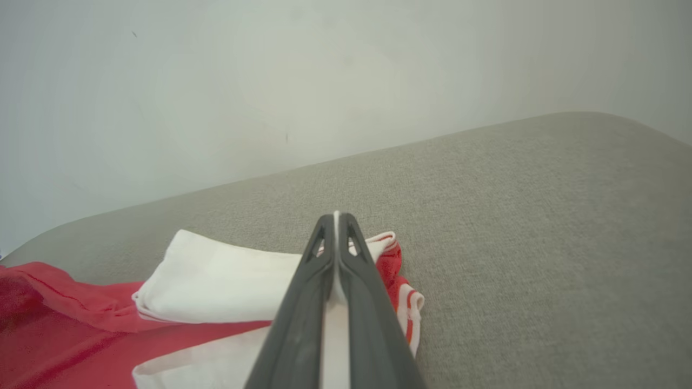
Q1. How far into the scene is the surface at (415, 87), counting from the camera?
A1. approx. 45.8 cm

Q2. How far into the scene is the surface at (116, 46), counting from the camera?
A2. approx. 45.8 cm

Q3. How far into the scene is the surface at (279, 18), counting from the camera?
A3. approx. 41.9 cm

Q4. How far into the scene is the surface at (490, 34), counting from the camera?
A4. approx. 40.5 cm

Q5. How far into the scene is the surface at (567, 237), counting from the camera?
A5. approx. 17.1 cm

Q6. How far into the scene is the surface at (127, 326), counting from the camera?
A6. approx. 19.4 cm

